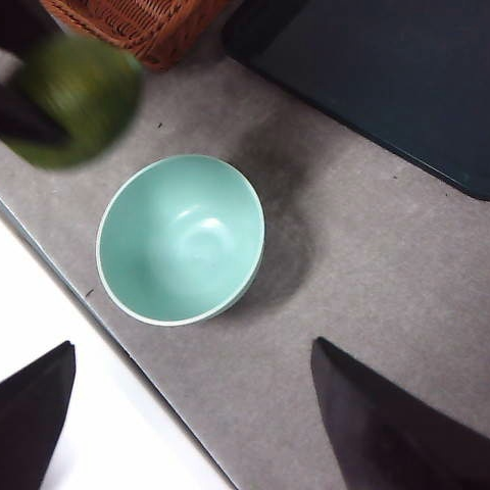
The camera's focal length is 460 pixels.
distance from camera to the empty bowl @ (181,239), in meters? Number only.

0.359

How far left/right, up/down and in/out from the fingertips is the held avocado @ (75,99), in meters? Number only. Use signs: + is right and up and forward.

(-0.041, 0.061, 0.062)

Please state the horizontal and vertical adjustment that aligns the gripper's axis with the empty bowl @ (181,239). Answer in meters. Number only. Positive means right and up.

(-0.010, -0.055)

